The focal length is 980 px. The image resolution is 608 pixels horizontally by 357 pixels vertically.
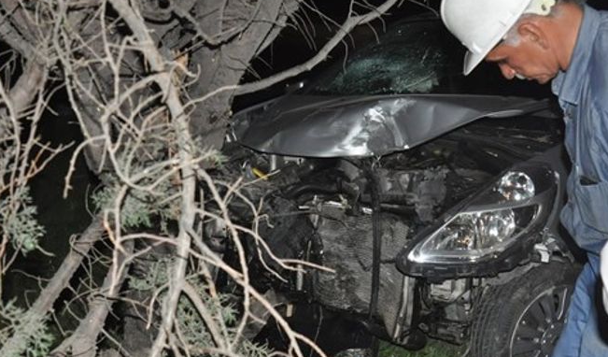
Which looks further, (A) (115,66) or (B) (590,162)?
(B) (590,162)

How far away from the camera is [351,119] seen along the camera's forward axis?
16.9 feet

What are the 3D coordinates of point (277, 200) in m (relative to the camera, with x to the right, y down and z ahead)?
(-0.14, 0.11, 5.09)

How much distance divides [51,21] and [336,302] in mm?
2726

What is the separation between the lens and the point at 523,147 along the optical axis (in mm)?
5094

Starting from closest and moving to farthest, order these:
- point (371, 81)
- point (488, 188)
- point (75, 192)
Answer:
point (488, 188) → point (371, 81) → point (75, 192)

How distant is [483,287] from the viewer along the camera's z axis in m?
4.91

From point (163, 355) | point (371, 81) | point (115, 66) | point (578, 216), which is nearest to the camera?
point (115, 66)

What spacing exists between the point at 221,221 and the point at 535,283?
2.65 meters

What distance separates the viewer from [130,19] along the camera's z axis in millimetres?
2549

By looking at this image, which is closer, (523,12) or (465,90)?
(523,12)

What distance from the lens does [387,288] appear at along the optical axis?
194 inches

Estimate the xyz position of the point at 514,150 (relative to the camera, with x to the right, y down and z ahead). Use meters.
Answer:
(1.07, -0.14, 5.01)

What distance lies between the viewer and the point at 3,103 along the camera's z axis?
286 centimetres

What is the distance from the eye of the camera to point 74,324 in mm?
5764

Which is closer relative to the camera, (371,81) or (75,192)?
(371,81)

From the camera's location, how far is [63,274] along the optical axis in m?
3.21

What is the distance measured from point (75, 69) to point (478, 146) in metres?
2.80

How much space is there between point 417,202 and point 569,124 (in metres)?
1.19

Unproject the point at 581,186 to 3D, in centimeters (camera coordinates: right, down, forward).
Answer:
(104, 3, 369)

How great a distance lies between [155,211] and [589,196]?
170 centimetres

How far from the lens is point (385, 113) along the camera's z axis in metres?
5.14

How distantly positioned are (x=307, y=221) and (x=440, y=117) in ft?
2.88
